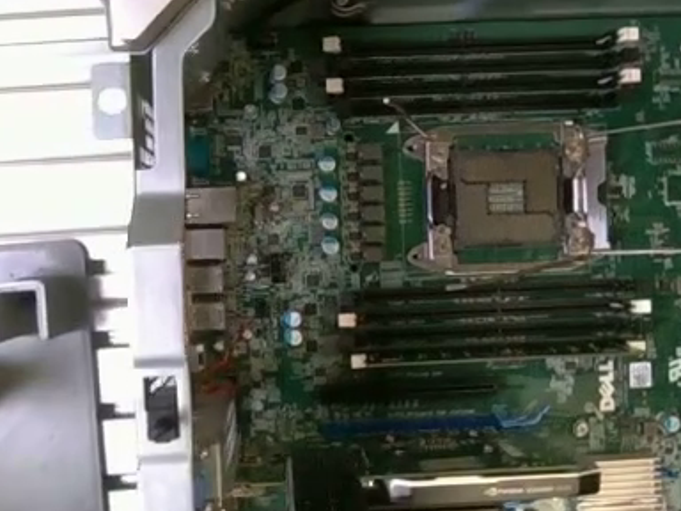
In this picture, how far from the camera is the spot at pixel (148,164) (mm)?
Estimated at 220 mm.
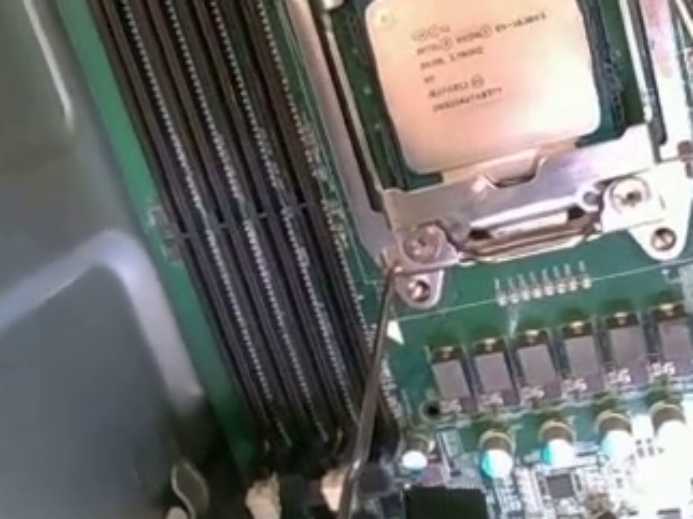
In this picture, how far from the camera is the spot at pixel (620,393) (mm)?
Estimated at 197 mm.
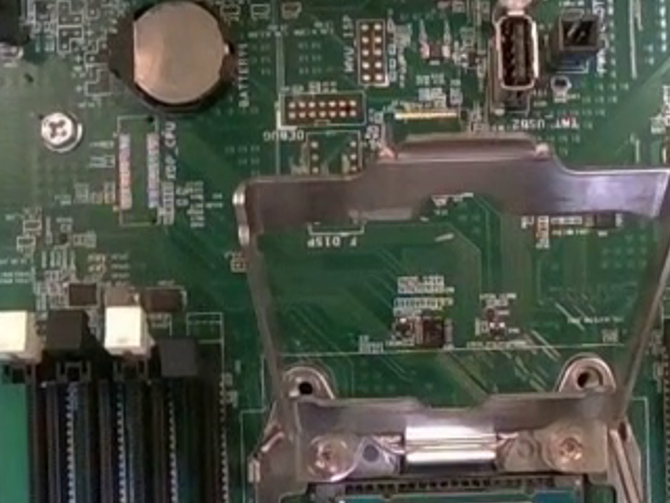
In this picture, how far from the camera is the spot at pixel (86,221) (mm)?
Estimated at 170 mm.
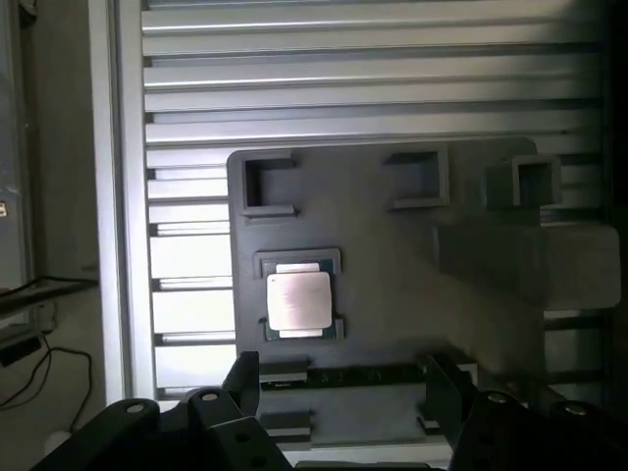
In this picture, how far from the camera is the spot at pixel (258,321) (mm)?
Estimated at 263 mm.
